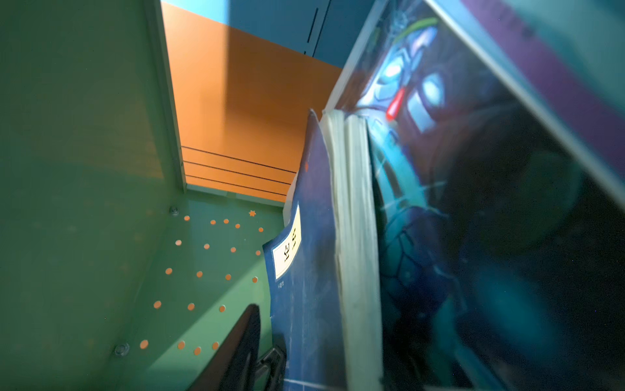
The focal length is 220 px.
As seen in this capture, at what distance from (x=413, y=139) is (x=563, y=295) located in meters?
0.06

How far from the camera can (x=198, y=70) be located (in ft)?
0.99

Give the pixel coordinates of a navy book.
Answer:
(304, 270)

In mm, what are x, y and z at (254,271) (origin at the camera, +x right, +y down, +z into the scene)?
(-60, 89, 256)

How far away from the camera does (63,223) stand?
4.44 inches

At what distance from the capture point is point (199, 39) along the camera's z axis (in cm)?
27.6

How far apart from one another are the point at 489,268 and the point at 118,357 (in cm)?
26.1

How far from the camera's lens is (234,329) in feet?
0.25

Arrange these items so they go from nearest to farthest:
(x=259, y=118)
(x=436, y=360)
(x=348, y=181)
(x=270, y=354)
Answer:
(x=436, y=360) < (x=348, y=181) < (x=270, y=354) < (x=259, y=118)

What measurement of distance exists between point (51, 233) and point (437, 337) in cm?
16.8

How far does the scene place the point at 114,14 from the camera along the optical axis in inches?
4.66

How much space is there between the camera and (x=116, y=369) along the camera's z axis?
176 mm

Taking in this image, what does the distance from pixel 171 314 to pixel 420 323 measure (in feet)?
0.75

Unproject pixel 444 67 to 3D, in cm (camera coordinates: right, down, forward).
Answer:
(4.9, -4.0, 7.7)

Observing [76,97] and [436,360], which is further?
[76,97]

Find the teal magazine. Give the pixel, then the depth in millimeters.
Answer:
[456, 237], 62 millimeters

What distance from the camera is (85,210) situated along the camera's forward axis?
0.413 feet

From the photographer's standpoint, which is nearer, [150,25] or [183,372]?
[150,25]

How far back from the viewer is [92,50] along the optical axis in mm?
109
